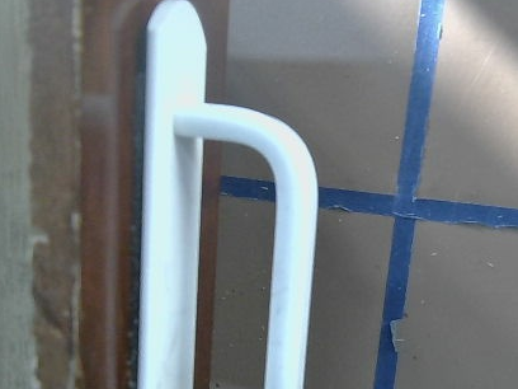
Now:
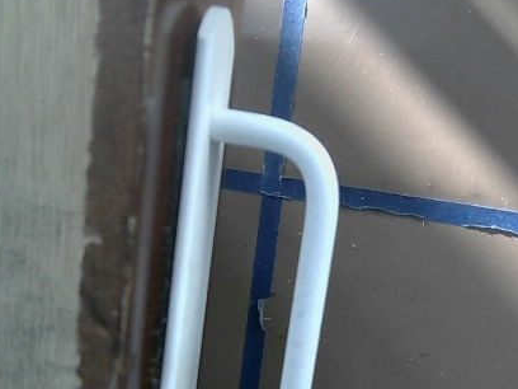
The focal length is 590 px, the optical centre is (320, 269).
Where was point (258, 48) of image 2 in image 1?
[392, 72]
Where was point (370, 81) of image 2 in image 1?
[507, 99]
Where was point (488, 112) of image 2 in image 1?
out of view
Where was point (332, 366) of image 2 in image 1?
[467, 387]
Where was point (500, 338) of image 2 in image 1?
out of view
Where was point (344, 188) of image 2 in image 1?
[481, 207]
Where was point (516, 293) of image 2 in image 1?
out of view
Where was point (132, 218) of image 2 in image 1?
moved
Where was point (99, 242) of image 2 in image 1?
moved
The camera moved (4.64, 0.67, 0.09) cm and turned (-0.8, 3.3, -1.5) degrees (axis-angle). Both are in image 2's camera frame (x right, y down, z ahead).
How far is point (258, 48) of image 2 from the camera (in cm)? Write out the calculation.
Match in image 1: (392, 72)
Lens distortion: small
Corrected for the turn = (392, 72) rotated by (0.8, -3.3, 1.5) degrees = (363, 65)
Parallax in x = 363 - 258 = 105 px
Pixels from centre = 363 - 320 = 43 px
Depth = (focal length * move right - pixels from centre * move ahead) / parallax = (590 * 4.64 - 43 * 0.09) / 105 = (2737.6 - 3.87) / 105 = 2733.73 / 105 = 26.0 cm
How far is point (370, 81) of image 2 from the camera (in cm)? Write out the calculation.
Match in image 1: (507, 99)
Lens distortion: small
Corrected for the turn = (507, 99) rotated by (0.8, -3.3, 1.5) degrees = (475, 97)
Parallax in x = 475 - 370 = 105 px
Pixels from centre = 475 - 320 = 155 px
Depth = (focal length * move right - pixels from centre * move ahead) / parallax = (590 * 4.64 - 155 * 0.09) / 105 = (2737.6 - 13.95) / 105 = 2723.65 / 105 = 25.9 cm
